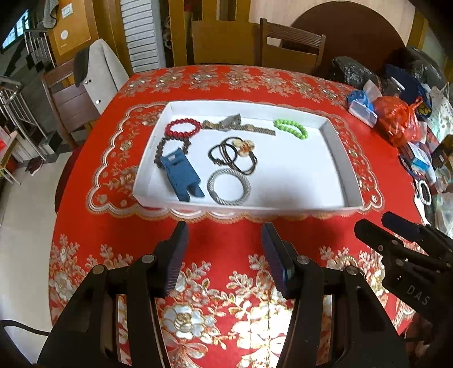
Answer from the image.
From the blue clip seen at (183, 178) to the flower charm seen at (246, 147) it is 5 inches.
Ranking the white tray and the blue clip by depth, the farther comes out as the white tray.
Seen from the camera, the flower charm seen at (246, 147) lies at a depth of 11 inches.
